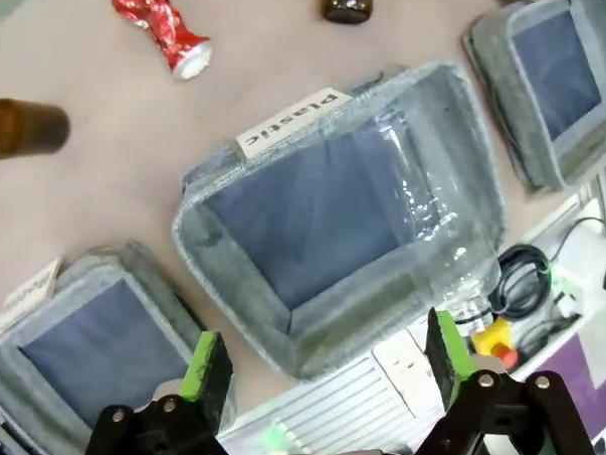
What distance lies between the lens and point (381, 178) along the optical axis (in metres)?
0.392

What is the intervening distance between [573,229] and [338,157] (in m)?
0.588

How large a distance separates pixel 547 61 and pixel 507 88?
0.486 ft

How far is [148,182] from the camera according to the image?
14.03 inches

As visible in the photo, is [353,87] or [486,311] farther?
[353,87]

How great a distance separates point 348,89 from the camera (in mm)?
370

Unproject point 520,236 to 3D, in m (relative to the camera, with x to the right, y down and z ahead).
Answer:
(0.307, 0.011, 0.454)

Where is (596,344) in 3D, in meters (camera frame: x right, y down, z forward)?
(0.714, 0.282, 0.649)

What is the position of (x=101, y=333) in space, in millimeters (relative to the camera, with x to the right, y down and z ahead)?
(-241, 125, 377)

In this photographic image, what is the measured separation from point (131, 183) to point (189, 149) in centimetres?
7.2

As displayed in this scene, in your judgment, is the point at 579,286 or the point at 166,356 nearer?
the point at 166,356

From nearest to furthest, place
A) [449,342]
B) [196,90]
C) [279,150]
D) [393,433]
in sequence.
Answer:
[449,342], [279,150], [196,90], [393,433]

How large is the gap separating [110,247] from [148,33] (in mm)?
230

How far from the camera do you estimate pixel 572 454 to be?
5.6 centimetres

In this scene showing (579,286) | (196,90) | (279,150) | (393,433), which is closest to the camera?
(279,150)

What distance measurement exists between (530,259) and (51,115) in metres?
0.769

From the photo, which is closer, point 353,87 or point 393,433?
point 353,87

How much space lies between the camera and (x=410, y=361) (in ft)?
1.870

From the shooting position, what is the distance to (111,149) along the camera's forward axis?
13.43 inches

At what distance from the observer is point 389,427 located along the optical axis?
666 millimetres

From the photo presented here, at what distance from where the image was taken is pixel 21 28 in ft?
0.932

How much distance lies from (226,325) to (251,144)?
21.1cm

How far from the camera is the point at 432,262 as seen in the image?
1.328ft
